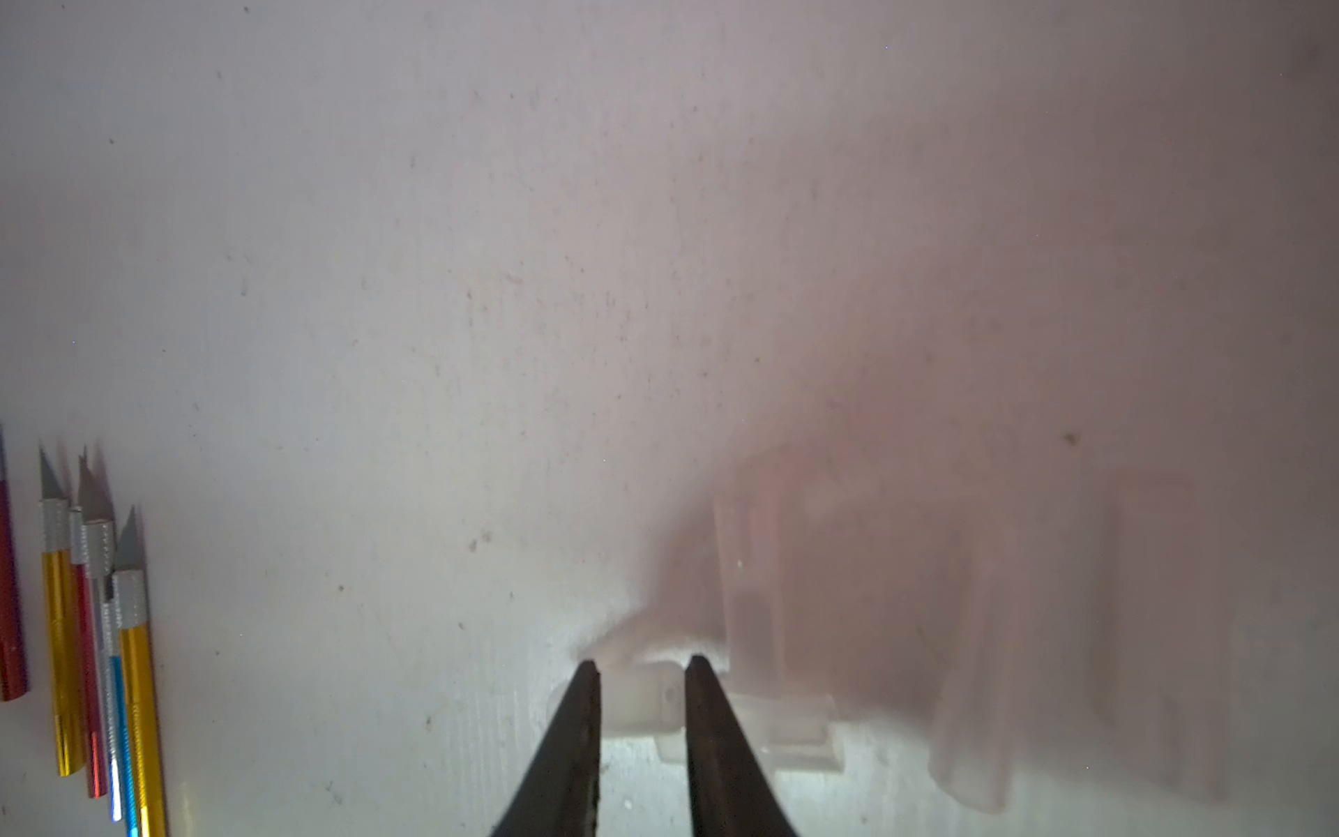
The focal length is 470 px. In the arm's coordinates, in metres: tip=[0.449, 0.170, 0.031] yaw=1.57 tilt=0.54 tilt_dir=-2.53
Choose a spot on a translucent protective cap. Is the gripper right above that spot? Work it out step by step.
Translucent protective cap: at (641, 698)
Spot straight below the gripper: (675, 639)
Error right in the picture: about -0.009 m
Error up in the picture: about -0.016 m
Picture right, in the arm's axes = (cos(yaw), sin(yaw)) = (cos(1.57), sin(1.57)) = (0.001, 1.000)
Picture up, in the arm's axes = (-sin(yaw), cos(yaw)) = (-1.000, 0.001)
Move = error right * picture right + error up * picture up = -0.009 * (0.001, 1.000) + (-0.016) * (-1.000, 0.001) = (0.016, -0.009) m
New position = tip + move = (0.449, 0.170) + (0.016, -0.009) = (0.465, 0.161) m
Distance to move = sqrt(0.016^2 + (-0.009)^2) = 0.018 m
Lined up (within 0.02 m)? 0.018 < 0.02, so yes
